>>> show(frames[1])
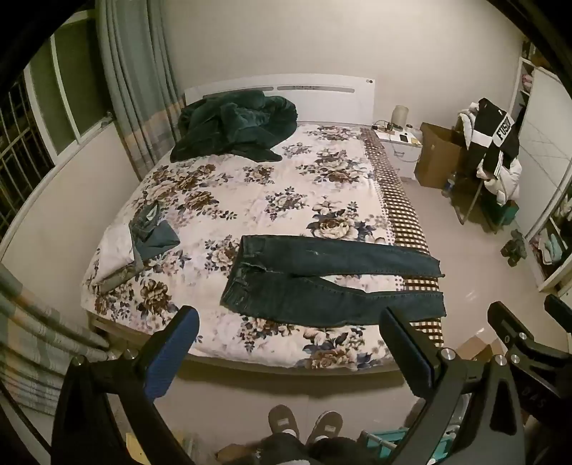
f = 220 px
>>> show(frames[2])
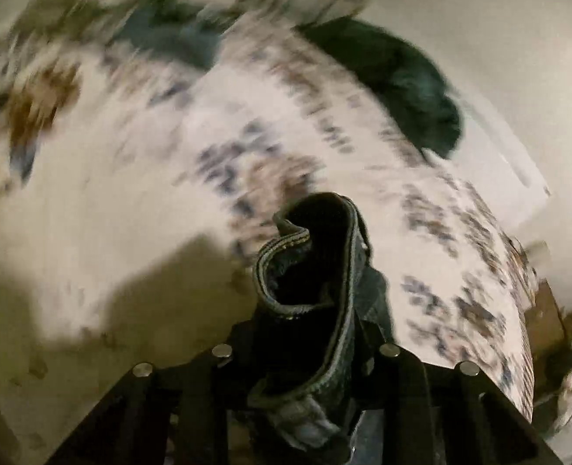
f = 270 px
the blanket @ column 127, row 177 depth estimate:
0.23 m
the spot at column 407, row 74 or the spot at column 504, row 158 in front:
the spot at column 407, row 74
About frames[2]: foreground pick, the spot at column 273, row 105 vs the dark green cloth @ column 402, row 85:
the spot at column 273, row 105
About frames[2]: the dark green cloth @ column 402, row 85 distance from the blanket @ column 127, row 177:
1.16 m
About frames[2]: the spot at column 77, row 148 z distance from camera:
0.21 m
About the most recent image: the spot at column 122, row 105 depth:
0.27 m
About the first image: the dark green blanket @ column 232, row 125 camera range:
1.36 m
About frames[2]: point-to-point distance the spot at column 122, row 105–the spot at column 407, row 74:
1.18 m
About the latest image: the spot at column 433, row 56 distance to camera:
1.46 m
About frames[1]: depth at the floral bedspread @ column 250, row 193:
1.08 m
